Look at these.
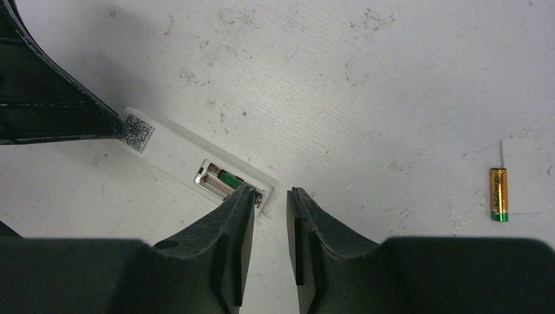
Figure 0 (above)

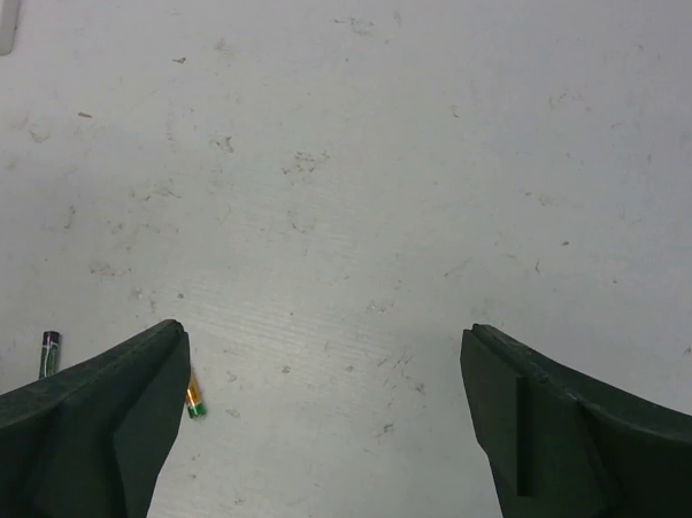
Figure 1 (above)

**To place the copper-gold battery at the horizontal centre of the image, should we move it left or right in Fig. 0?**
left

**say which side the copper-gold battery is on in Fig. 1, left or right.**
left

